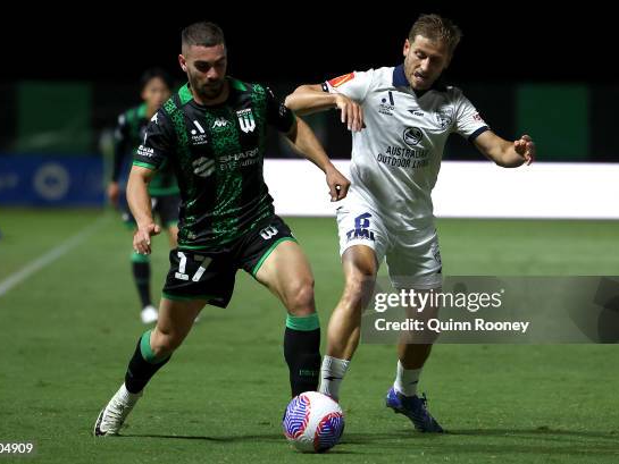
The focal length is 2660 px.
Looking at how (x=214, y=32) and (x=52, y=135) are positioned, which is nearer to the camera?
(x=214, y=32)

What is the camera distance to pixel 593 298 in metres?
16.7

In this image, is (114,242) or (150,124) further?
(114,242)

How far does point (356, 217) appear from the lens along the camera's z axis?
1454cm

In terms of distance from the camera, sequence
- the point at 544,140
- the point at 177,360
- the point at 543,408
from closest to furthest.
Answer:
the point at 543,408 < the point at 177,360 < the point at 544,140

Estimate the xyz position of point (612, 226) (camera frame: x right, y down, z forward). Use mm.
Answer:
(5414, -101, 47491)

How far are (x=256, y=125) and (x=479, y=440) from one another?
1.97 metres

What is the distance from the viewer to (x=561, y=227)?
47362 millimetres

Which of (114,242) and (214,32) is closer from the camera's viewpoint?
(214,32)

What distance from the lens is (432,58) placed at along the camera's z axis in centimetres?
1406

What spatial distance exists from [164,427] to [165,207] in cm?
1062

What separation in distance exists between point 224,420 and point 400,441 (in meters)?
1.45

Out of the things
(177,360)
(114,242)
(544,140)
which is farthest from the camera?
(544,140)

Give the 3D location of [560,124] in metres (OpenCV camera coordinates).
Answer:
(5.49, -2.36, 58.15)

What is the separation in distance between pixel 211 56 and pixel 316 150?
83 cm

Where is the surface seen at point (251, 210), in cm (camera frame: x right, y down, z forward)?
(-29, -11, 1342)

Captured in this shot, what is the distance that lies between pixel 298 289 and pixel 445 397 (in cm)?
387

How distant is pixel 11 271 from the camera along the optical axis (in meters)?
32.2

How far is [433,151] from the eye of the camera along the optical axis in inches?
574

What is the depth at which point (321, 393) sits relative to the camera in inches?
533

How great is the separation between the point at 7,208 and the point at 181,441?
43530mm

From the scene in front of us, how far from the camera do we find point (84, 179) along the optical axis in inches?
2269

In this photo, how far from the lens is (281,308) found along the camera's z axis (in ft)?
85.9
